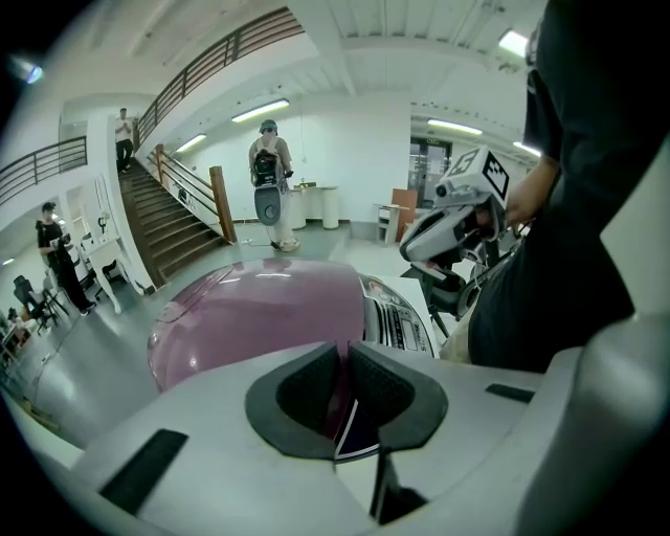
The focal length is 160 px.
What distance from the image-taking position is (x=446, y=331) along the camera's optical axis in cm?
110.2

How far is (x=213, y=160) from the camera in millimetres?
2904

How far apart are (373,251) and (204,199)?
3132 millimetres

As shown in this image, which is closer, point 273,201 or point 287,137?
point 273,201

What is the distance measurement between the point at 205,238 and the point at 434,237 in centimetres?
309.9

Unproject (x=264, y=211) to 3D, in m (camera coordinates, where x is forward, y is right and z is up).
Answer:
(1.778, -0.920, 0.661)

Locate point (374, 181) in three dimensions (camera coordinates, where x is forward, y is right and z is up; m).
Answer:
(2.664, 0.641, 1.547)

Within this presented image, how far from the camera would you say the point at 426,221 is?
21.9 centimetres

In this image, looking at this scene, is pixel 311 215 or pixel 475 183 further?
pixel 311 215

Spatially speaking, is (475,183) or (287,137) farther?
(287,137)

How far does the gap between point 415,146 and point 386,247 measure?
3.770 m

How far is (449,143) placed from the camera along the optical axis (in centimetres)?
349.4

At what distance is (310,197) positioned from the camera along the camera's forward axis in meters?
3.041

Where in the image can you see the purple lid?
(262, 314)

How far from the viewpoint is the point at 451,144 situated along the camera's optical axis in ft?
11.411

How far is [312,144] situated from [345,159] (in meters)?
0.711

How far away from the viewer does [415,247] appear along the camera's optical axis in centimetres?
18.0

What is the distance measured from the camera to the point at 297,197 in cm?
268.2
